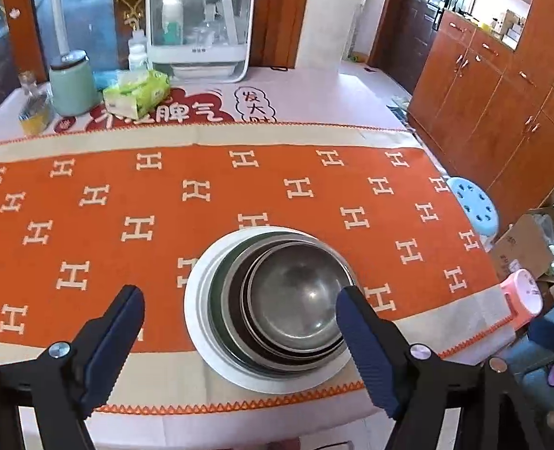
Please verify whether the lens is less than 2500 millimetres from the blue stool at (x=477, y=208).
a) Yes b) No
a) Yes
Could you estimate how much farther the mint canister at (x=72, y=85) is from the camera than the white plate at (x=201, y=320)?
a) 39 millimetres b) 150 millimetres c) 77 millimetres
b) 150 millimetres
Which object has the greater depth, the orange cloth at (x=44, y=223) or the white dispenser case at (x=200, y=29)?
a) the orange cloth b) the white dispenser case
b) the white dispenser case
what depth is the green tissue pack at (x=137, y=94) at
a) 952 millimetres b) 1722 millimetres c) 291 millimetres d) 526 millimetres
d) 526 millimetres
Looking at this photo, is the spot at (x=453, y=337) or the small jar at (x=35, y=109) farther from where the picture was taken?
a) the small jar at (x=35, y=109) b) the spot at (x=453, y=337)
a) the small jar at (x=35, y=109)
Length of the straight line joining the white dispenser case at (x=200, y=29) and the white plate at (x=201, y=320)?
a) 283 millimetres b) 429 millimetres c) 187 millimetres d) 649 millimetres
d) 649 millimetres
